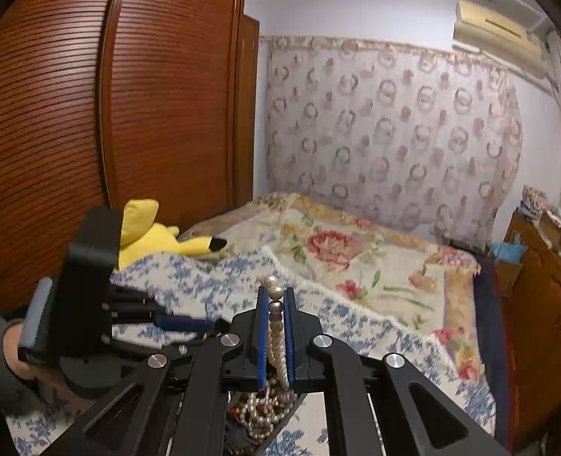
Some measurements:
farther item, the spot at x=143, y=89 vs the spot at x=233, y=155:
The spot at x=233, y=155
the spot at x=362, y=185 depth value:
189.4 centimetres
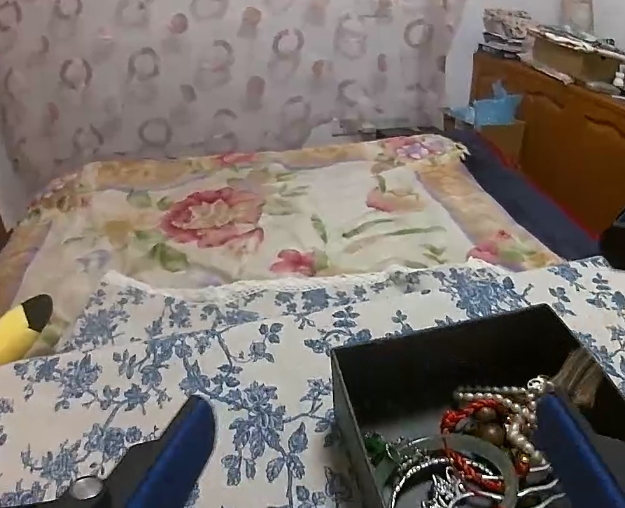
farther item, the spot at x=371, y=147 vs the spot at x=282, y=414:
The spot at x=371, y=147
the spot at x=232, y=128 depth value:
194.6 centimetres
